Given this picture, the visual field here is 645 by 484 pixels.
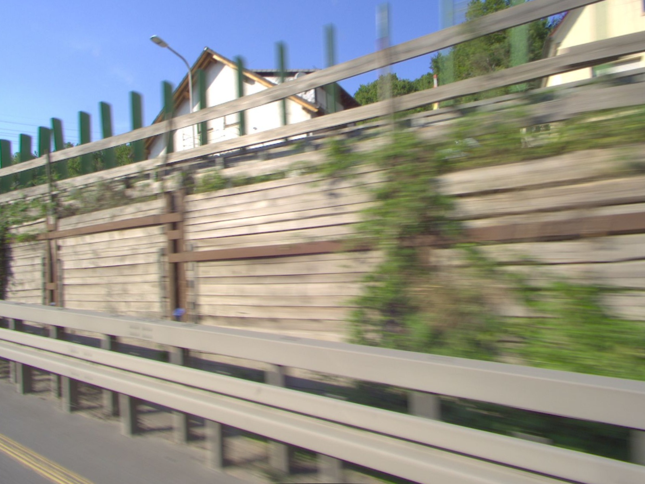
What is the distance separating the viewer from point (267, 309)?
13.0 feet

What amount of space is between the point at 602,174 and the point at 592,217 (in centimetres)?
29

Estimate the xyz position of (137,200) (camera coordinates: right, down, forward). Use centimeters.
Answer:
(-262, -56, 557)

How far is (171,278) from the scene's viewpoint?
470 cm

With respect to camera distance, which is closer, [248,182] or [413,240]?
[413,240]

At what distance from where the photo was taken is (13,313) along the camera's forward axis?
4583mm

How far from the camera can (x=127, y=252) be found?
5.16 metres

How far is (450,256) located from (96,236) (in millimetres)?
4881

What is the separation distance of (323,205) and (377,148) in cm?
69

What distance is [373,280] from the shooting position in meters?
3.25

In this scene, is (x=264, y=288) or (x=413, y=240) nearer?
(x=413, y=240)

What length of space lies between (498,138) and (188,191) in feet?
11.2

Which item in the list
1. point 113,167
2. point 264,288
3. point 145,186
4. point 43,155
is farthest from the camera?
point 43,155

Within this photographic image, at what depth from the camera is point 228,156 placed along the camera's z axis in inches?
210

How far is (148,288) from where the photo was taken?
16.3 ft

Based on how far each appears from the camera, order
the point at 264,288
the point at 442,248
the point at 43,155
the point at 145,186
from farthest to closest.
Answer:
1. the point at 43,155
2. the point at 145,186
3. the point at 264,288
4. the point at 442,248

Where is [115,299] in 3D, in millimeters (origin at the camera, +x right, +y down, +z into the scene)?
(-2809, 745, 5333)

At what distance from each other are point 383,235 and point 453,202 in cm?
62

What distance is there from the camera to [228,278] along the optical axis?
4.30 m

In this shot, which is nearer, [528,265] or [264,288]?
[528,265]

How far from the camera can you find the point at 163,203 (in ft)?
15.9

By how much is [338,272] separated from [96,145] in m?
4.63

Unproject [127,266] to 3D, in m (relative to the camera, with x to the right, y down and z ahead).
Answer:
(-2.58, 0.32, 5.20)
